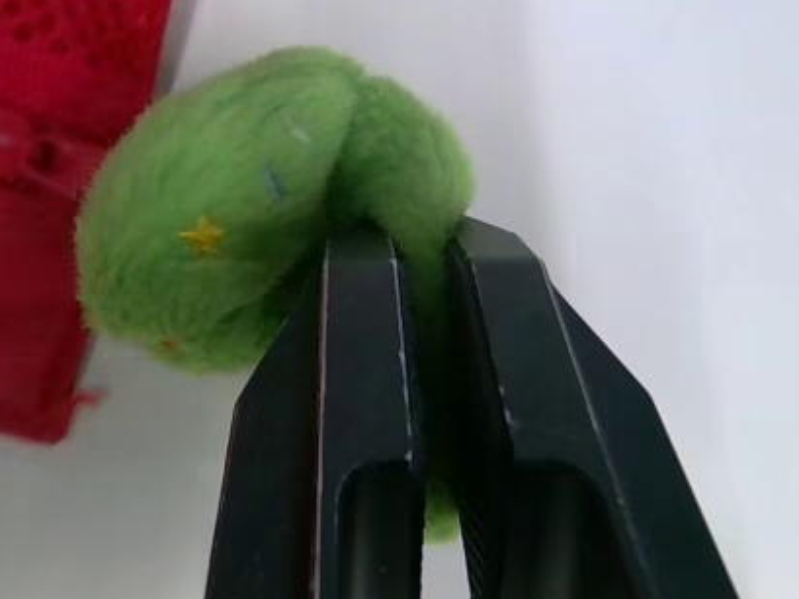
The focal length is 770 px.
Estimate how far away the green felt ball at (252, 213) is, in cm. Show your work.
Real size ~ 4.7 cm
Opposite edges: (79, 268), (464, 148)
Size in the image = sqrt((464 - 79)**2 + (268 - 148)**2) = 403 px
Distance from the camera = focal length * real size / size in the image = 770 * 4.7 / 403 = 9.0 cm
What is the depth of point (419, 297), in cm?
7.9
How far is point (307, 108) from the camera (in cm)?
9.0
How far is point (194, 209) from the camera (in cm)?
8.5
